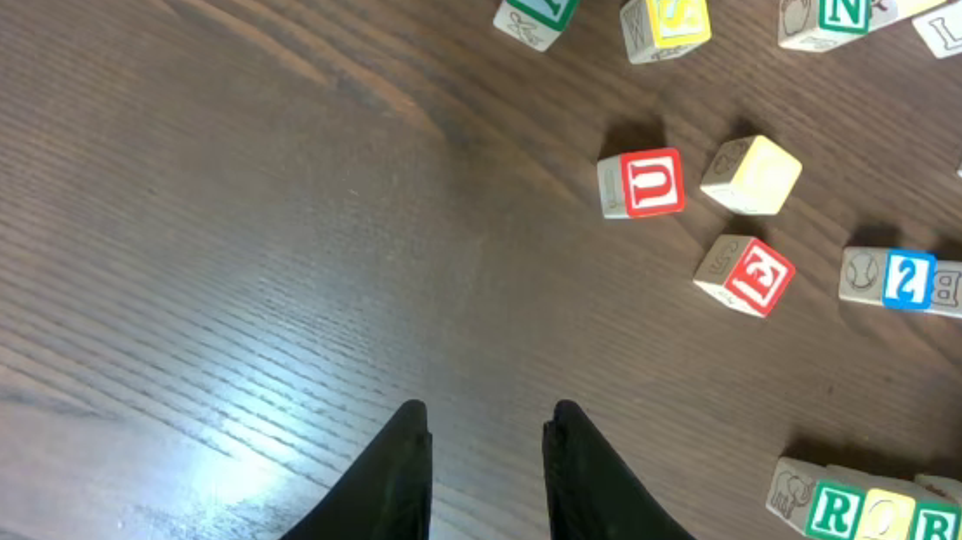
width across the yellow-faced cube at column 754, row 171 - 4.0 centimetres
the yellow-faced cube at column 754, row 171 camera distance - 27.4 centimetres
